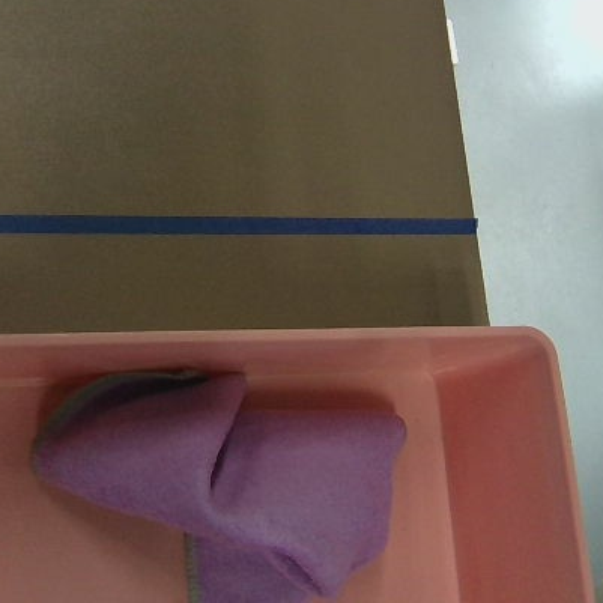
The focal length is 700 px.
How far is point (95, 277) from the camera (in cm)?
37.1
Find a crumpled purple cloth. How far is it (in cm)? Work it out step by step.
Location: (245, 475)
Opposite edges: (34, 455), (388, 520)
Span in pixels = sqrt((388 - 34)^2 + (520 - 455)^2) = 360 px
Physical span ≈ 17.4 cm
Depth = focal length * physical span / span in pixels = 700 * 17.4 / 360 = 33.8 cm
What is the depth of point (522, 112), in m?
1.61
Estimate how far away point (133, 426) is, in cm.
31.5
